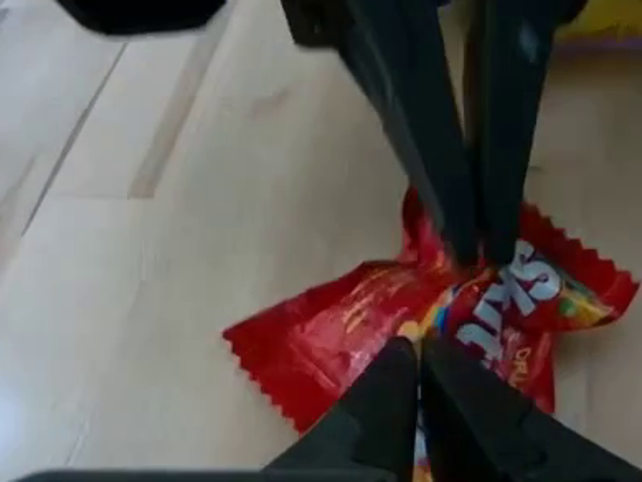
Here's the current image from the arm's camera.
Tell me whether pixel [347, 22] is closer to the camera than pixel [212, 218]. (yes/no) yes
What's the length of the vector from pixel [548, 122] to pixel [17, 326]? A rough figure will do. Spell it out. seventeen centimetres
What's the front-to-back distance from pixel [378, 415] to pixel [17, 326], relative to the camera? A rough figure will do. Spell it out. ten centimetres
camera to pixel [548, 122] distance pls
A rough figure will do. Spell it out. fifteen centimetres
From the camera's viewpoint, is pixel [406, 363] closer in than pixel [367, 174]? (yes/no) yes
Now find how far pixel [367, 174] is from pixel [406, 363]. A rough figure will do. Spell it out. eight centimetres
